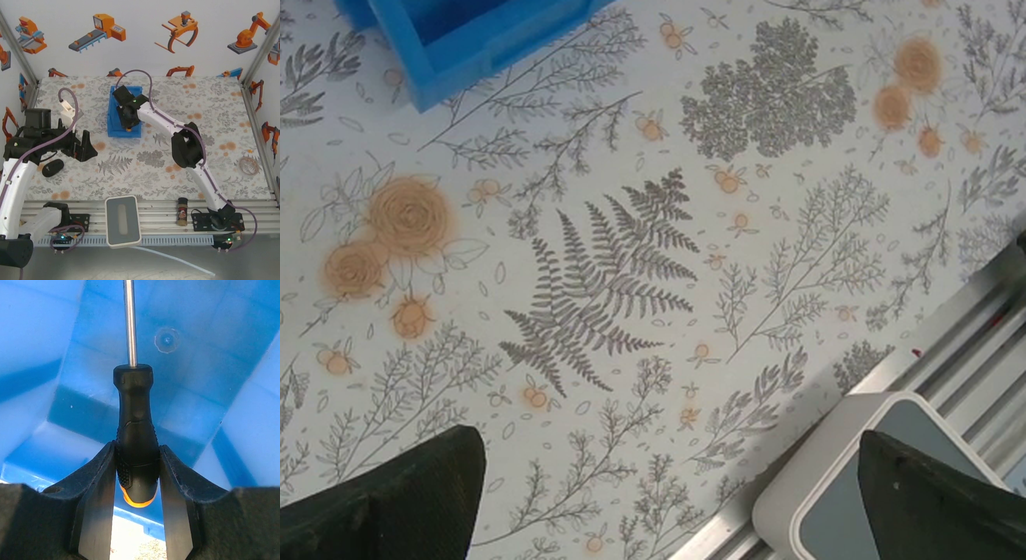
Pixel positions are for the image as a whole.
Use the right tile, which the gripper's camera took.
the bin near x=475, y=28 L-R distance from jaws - left 9.6 centimeters
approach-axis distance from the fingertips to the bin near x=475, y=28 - 23.3 centimeters
